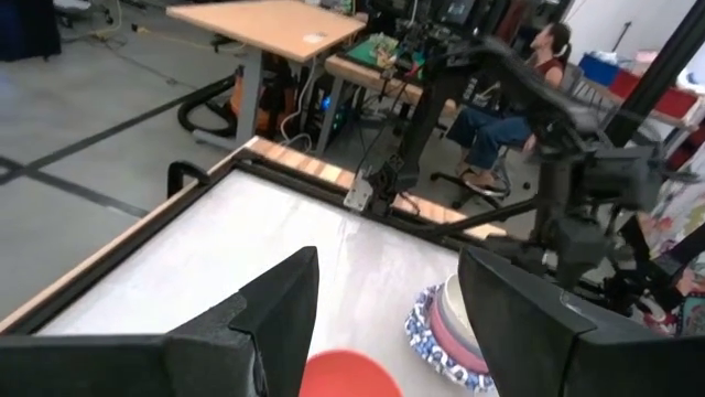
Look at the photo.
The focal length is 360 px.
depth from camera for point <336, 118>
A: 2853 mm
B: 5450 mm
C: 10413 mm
A

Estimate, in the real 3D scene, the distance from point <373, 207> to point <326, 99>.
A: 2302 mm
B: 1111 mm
A

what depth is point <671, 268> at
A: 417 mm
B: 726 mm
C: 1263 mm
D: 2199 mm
B

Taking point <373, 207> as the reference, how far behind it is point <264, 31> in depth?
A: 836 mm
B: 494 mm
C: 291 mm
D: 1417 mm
D

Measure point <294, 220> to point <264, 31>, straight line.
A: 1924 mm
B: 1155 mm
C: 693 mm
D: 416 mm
A

